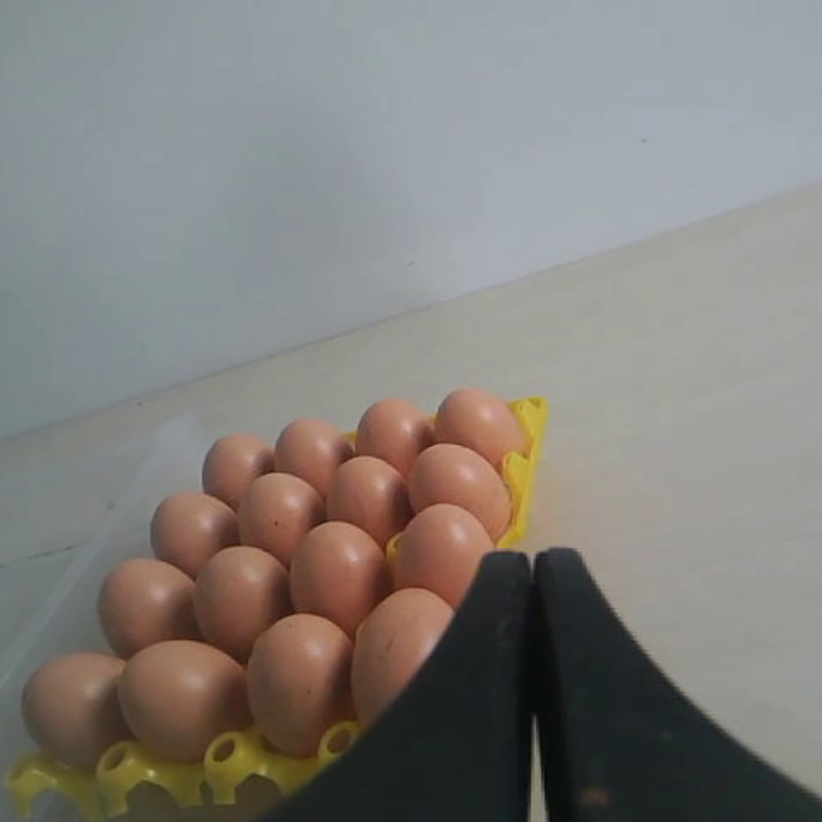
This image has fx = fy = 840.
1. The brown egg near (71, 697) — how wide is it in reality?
39 mm
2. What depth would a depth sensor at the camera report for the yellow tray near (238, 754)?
308 mm
